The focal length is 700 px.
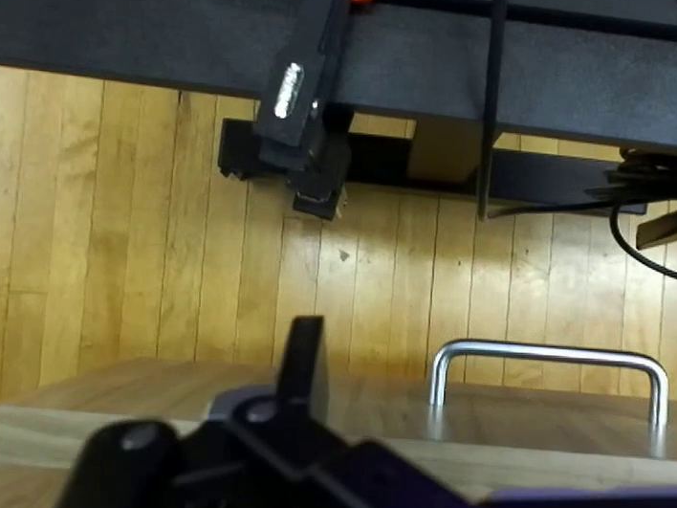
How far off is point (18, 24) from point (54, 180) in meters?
0.844

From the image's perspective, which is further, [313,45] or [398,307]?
[398,307]

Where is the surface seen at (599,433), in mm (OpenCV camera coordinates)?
(106, 73, 276)

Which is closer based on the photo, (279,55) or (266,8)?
(279,55)

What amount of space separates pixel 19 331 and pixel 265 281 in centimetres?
37.5

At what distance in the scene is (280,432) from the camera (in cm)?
10.6

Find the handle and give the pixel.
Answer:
(549, 349)

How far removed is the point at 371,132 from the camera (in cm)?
105.6

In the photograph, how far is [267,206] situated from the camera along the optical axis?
1.064 meters

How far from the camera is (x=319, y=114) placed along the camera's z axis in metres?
0.255

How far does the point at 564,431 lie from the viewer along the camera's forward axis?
27.5cm

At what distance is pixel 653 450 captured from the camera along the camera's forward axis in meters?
0.256

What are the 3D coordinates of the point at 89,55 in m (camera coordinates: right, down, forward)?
(-0.101, -0.080, 0.292)

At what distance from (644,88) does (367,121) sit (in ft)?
2.597

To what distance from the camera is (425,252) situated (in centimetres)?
104.8

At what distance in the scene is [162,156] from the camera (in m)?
1.076

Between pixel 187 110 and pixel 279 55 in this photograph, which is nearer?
pixel 279 55
